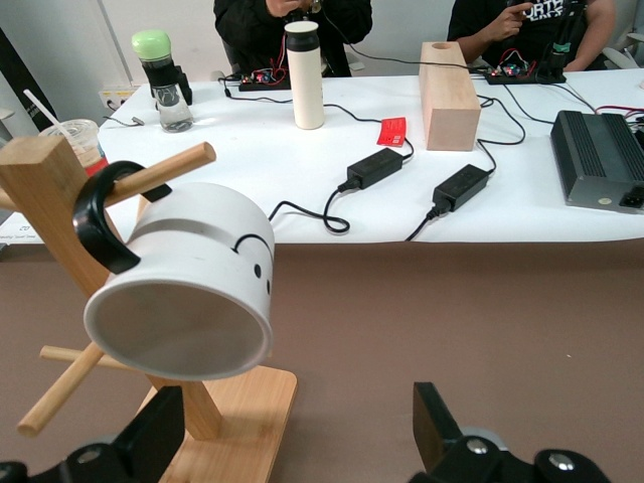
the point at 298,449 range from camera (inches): 15.6
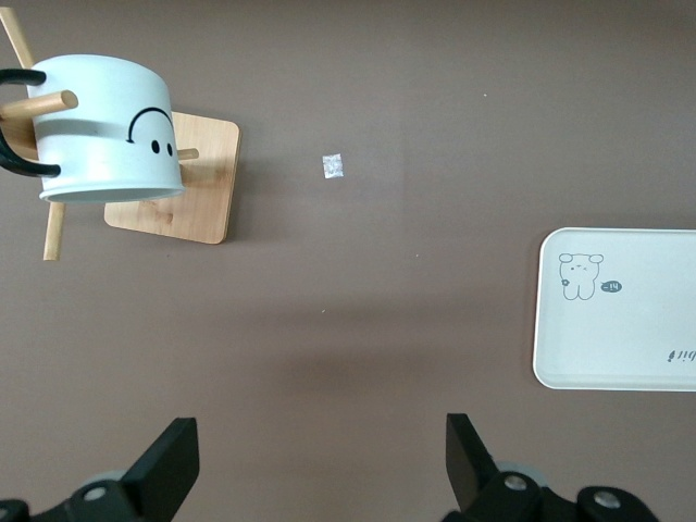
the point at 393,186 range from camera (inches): 21.9
